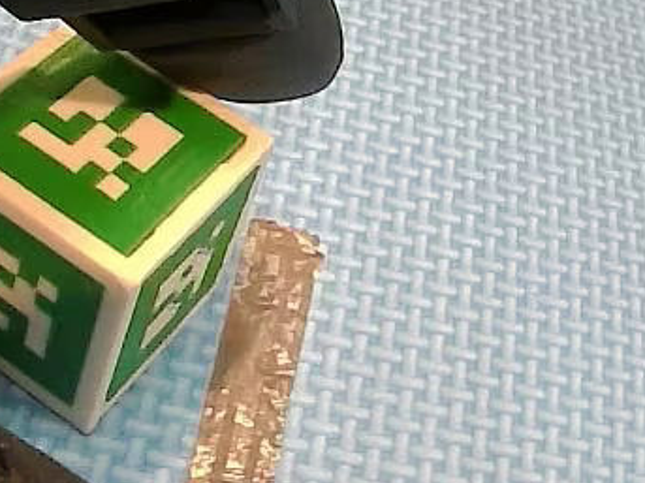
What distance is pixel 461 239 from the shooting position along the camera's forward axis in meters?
0.213

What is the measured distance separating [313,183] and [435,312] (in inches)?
1.19

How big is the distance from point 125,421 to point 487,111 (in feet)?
0.328

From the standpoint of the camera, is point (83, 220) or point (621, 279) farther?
point (621, 279)

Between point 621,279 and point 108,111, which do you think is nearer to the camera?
point 108,111

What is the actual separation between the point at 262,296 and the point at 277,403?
1.9 centimetres

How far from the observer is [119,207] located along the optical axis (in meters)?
0.146

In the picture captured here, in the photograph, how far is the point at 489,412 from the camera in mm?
192

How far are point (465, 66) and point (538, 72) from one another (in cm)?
1.7

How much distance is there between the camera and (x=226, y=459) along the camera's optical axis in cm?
17.2

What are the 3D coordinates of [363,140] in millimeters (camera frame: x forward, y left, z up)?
(221, -7, 17)

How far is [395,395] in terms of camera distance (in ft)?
0.617

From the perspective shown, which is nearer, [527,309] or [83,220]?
[83,220]

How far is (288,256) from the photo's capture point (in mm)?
198

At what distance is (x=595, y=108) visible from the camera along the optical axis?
248 mm

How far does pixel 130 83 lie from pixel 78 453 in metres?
0.049

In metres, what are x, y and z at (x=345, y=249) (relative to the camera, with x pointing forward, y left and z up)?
(0.203, -0.004, -0.001)

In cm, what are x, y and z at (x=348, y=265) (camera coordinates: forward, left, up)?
(20.1, -0.4, -0.4)

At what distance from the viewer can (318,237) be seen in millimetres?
203

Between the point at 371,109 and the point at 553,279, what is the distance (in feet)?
0.147

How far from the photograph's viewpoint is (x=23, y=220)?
143 millimetres
